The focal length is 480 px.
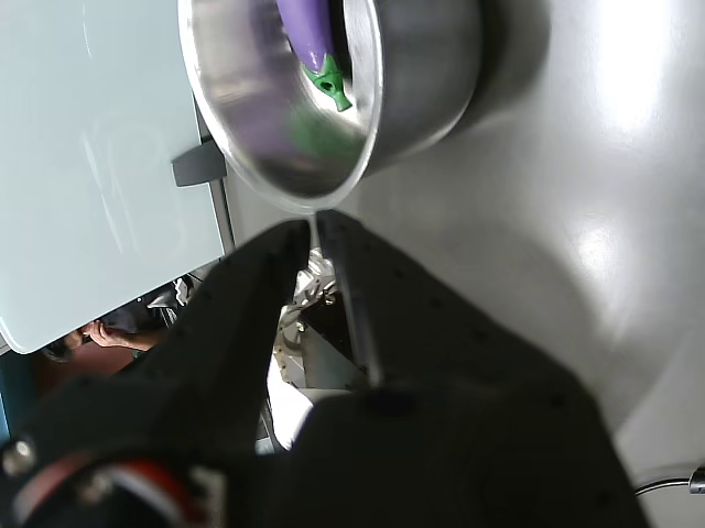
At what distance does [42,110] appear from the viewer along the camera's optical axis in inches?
16.12

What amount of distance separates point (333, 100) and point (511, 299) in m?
0.196

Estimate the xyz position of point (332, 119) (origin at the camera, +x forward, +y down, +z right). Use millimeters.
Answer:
(348, -112, -7)

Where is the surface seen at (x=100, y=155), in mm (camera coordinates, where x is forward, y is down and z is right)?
(481, -130, -279)

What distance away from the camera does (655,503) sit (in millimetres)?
243

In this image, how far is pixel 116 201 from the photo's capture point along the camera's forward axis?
20.47 inches

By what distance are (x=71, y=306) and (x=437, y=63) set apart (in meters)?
0.537

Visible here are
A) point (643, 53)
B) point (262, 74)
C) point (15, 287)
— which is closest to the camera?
point (643, 53)

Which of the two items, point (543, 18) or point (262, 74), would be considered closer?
point (543, 18)

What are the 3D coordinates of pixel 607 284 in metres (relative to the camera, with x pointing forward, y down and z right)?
(0.244, 0.010, 0.157)

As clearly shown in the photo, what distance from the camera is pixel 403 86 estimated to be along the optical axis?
19.5cm

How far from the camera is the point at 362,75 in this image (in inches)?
12.57

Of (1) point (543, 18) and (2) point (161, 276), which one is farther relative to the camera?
(2) point (161, 276)

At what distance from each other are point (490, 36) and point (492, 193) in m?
0.101

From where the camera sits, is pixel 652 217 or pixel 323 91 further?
pixel 323 91

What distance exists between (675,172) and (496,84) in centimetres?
11.8

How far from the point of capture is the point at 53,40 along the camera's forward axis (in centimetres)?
38.0

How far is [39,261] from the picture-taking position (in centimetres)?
47.9

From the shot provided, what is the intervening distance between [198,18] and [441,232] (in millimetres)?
243

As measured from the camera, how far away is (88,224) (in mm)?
508

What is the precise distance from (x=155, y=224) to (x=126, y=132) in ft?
0.434

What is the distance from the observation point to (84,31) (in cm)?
39.9

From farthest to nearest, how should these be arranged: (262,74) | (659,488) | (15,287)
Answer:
(15,287) → (262,74) → (659,488)
